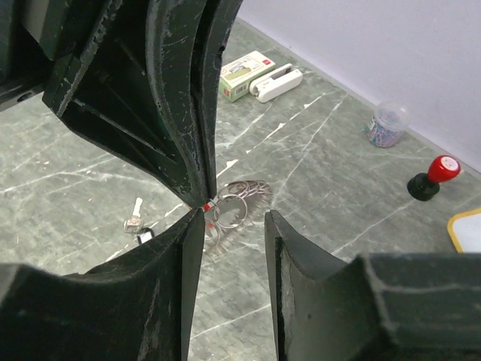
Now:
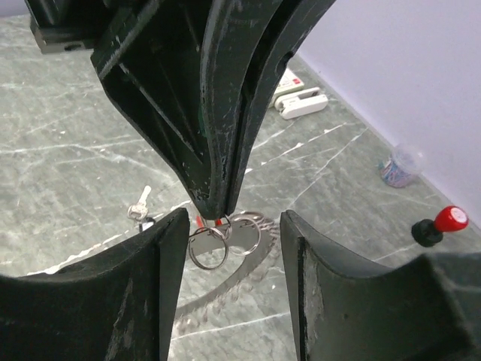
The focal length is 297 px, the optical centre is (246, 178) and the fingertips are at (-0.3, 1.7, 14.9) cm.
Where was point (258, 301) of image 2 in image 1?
[265, 287]
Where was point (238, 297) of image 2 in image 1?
[246, 287]
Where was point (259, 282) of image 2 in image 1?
[263, 268]
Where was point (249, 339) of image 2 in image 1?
[262, 325]
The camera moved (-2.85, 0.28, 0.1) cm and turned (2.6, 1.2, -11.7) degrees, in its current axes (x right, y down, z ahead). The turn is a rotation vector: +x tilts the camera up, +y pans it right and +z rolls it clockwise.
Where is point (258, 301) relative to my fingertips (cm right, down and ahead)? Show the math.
In image 1: (265, 287)
Lens distortion: small
With the camera's turn undone = (265, 287) rotated by (-2.6, -1.2, 11.7) degrees = (235, 303)
Shift in x = 235 − 258 = -23 px
Pixels from centre = 235 − 246 = -11 px
Depth = (focal length × move right − pixels from centre × move ahead) / shift = (297 × (-2.85) − (-11) × 0.1) / (-23) = (-846.45 − (-1.1)) / (-23) = -845.35 / (-23) = 36.8 cm
Right of the camera ≈ 1.6 cm
Down from the camera ≈ 15.3 cm
From the fingertips = (right, down, depth) − fingertips = (1.6, 15.3, 36.8) − (-0.3, 1.7, 14.9) = (1.9, 13.6, 21.9) cm
If I closed now, would that point be between the fingertips? no
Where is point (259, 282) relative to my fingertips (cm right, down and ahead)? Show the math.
In image 1: (263, 268)
Lens distortion: small
With the camera's turn undone = (263, 268) rotated by (-2.6, -1.2, 11.7) degrees = (237, 284)
Shift in x = 237 − 259 = -22 px
Pixels from centre = 237 − 246 = -9 px
Depth = (focal length × move right − pixels from centre × move ahead) / shift = (297 × (-2.85) − (-9) × 0.1) / (-22) = (-846.45 − (-0.9)) / (-22) = -845.55 / (-22) = 38.4 cm
Right of the camera = (x − centre x) × depth / focal length = (259 − 246) × 38.4 / 297 = 1.7 cm
Down from the camera = (y − centre y) × depth / focal length = (282 − 178) × 38.4 / 297 = 13.4 cm
From the fingertips = (right, down, depth) − fingertips = (1.7, 13.4, 38.4) − (-0.3, 1.7, 14.9) = (2.0, 11.7, 23.5) cm
If I closed now, would that point be between the fingertips? no
